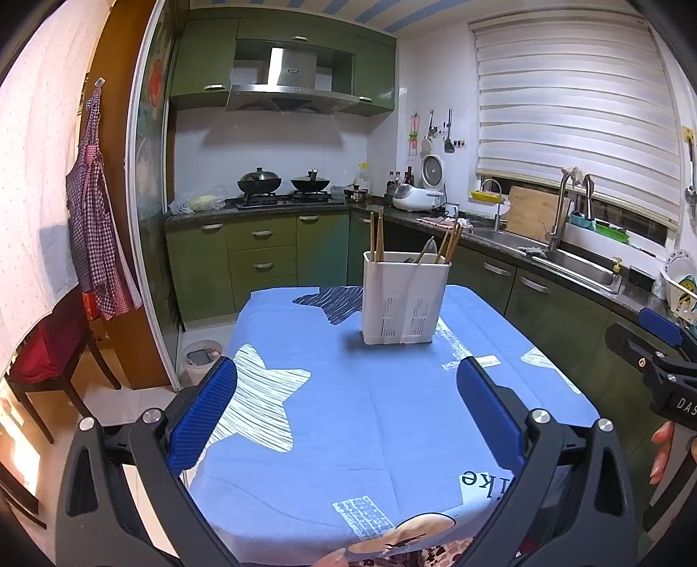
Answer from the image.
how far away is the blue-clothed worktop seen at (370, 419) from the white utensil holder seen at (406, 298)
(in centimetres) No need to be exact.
Close to 21 cm.
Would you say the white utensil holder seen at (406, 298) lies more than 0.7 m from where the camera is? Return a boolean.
false
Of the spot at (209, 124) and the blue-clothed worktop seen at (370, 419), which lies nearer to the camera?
The blue-clothed worktop seen at (370, 419) is the nearer one.
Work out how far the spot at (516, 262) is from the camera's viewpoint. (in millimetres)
The depth is 848 mm.
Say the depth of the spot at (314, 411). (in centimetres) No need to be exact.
The spot at (314, 411) sits about 33 cm away.
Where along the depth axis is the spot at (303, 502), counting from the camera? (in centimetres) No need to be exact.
Roughly 20 cm.
